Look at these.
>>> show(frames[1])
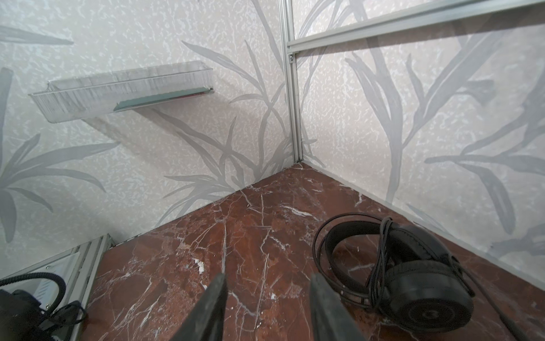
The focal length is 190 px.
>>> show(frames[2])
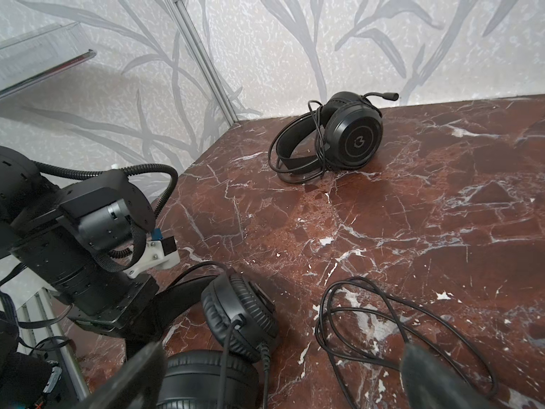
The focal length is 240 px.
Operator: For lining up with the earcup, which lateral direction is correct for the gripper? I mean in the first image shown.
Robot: Right.
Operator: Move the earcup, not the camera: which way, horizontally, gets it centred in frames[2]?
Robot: Right.
